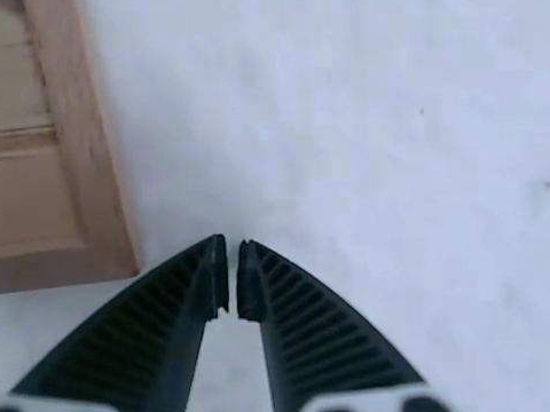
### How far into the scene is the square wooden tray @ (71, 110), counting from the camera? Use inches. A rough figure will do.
4 inches, roughly.

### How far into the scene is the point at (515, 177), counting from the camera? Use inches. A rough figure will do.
5 inches, roughly.

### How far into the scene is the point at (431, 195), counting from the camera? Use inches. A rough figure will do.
5 inches, roughly.

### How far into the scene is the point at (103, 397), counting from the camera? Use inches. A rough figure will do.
3 inches, roughly.

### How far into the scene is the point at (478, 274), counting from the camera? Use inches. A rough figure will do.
5 inches, roughly.

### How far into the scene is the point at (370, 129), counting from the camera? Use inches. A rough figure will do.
5 inches, roughly.

